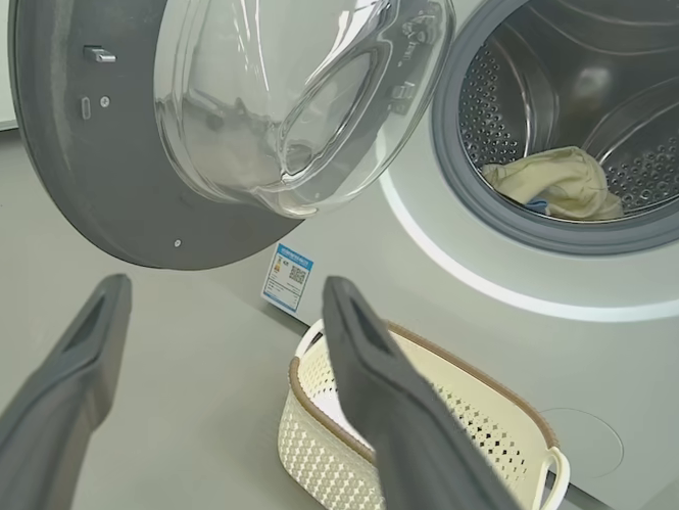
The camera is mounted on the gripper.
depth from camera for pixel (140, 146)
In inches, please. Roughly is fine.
~14 in
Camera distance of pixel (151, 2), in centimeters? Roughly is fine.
~31 cm
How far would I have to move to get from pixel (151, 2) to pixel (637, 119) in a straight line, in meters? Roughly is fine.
~0.82 m
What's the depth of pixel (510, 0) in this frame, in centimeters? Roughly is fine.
~61 cm
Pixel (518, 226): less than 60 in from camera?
yes
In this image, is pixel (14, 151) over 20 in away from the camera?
yes
